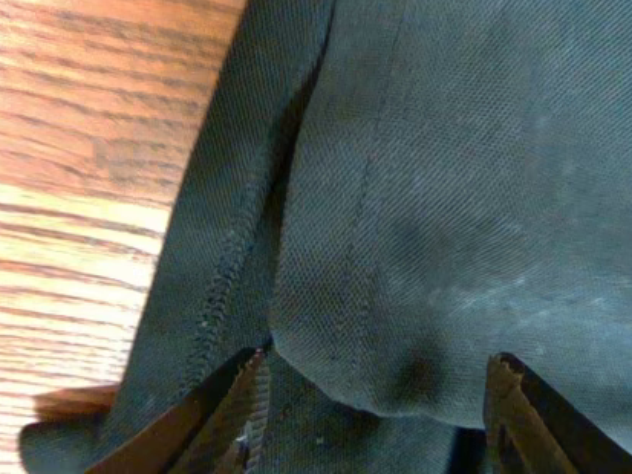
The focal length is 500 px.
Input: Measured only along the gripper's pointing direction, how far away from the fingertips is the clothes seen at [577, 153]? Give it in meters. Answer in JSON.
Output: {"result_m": 0.043}
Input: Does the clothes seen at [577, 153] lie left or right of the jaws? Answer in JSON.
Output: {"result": "right"}
